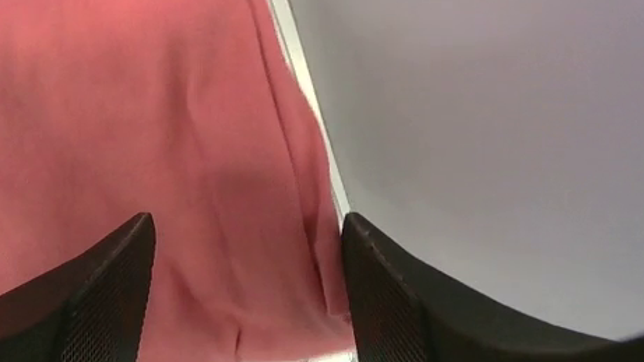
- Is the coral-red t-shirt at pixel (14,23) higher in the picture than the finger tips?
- yes
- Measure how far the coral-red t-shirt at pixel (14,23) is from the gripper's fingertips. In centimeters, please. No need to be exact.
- 9 centimetres
